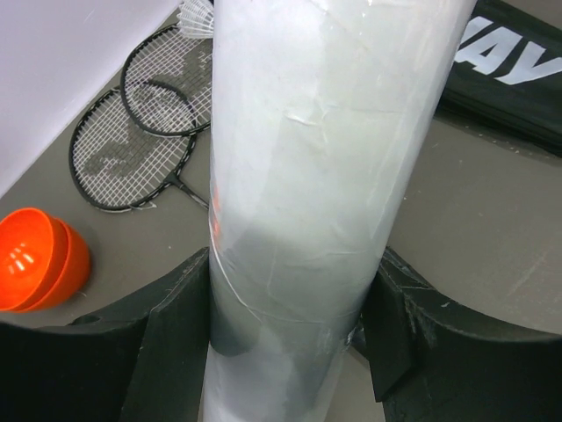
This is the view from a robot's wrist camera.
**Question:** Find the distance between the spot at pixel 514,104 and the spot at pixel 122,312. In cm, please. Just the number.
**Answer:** 37.1

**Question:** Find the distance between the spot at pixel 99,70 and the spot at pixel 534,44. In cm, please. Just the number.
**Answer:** 61.8

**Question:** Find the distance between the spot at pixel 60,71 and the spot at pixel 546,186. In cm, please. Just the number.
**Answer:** 67.1

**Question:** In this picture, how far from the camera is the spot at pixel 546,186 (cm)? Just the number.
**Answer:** 30.2

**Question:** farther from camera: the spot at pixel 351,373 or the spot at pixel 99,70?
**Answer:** spot at pixel 99,70

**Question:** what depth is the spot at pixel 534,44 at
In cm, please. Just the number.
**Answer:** 33.3

